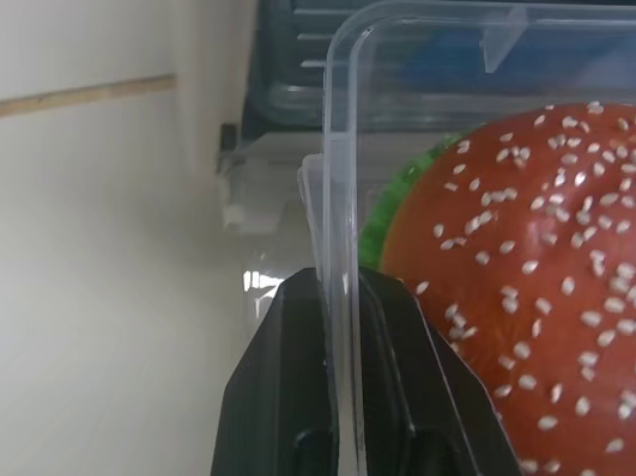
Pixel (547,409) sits 7 centimeters from the camera.
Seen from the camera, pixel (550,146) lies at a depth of 9 centimeters.
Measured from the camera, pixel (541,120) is 10 centimeters away.
